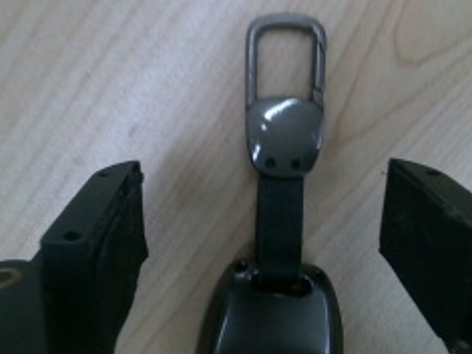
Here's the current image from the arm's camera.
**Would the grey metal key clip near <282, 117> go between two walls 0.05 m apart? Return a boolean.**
true

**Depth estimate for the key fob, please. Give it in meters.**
0.119 m

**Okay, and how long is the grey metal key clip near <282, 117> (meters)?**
0.043 m

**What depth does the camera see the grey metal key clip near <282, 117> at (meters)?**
0.117 m

